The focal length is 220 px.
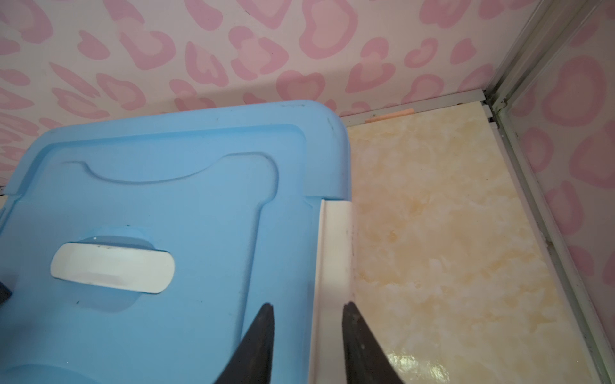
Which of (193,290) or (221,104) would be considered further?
(221,104)

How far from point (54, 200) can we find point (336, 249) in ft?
0.82

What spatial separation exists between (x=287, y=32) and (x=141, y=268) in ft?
0.88

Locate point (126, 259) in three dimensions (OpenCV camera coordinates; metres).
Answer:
(-0.123, 0.043, 0.147)

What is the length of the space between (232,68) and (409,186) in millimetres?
287

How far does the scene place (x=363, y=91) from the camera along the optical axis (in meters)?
0.34

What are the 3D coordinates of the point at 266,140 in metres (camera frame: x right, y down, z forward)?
(-0.028, -0.035, 0.154)

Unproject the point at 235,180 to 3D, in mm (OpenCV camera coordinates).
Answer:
(-48, -7, 149)

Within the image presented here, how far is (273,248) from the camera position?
128mm

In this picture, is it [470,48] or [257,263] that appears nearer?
[257,263]

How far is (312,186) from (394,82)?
0.28m

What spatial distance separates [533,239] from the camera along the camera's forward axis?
0.24 m

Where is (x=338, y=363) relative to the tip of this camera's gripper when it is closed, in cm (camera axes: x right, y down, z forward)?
(1.6, 2.5, 0.7)

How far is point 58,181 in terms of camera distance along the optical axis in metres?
0.20

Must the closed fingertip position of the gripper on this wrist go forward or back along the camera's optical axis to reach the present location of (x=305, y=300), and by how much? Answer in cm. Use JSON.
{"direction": "forward", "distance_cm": 2.0}

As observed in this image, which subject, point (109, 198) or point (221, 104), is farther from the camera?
point (221, 104)

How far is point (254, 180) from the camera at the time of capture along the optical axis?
5.72 inches

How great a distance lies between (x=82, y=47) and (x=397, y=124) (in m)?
0.43

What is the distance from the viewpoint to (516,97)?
31.4 cm

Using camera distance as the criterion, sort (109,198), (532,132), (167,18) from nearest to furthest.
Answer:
(109,198) → (167,18) → (532,132)

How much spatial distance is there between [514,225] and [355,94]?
261mm

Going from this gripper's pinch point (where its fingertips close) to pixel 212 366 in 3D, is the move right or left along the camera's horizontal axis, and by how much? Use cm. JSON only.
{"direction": "left", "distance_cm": 4.8}

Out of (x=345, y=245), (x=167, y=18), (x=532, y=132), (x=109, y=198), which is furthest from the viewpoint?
(x=532, y=132)

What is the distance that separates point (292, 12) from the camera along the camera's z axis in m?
0.24

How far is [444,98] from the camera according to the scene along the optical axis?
0.34 meters

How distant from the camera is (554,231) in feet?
0.93

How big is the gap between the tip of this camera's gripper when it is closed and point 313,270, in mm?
26
